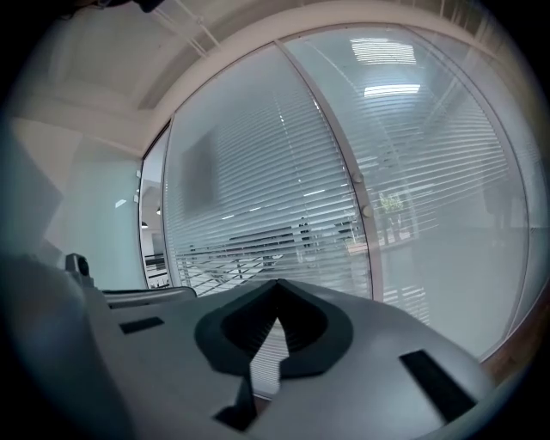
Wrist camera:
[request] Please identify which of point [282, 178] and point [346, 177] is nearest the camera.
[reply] Point [346, 177].
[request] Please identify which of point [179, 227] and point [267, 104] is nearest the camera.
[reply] Point [267, 104].
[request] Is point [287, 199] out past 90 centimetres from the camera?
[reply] No.
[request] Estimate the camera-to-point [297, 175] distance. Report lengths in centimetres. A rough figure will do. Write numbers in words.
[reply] Forty-four centimetres.
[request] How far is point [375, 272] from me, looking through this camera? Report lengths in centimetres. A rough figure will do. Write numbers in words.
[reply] Thirty-three centimetres.
